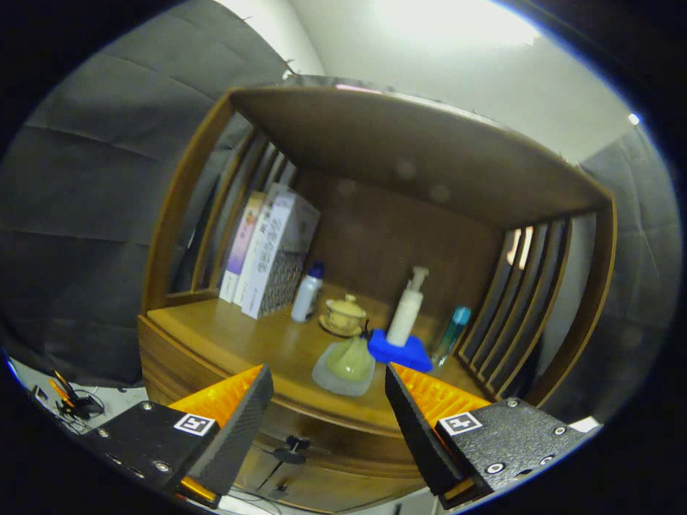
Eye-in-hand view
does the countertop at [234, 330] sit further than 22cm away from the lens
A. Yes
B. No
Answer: A.
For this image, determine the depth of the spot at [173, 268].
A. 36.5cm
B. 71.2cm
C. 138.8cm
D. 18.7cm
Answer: B.
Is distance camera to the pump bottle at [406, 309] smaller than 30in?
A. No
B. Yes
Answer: B.
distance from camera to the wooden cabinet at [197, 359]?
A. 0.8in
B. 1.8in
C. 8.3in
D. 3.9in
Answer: C.
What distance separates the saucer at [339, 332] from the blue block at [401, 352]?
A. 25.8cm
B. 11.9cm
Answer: B.
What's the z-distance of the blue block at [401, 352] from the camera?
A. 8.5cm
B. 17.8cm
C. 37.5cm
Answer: C.
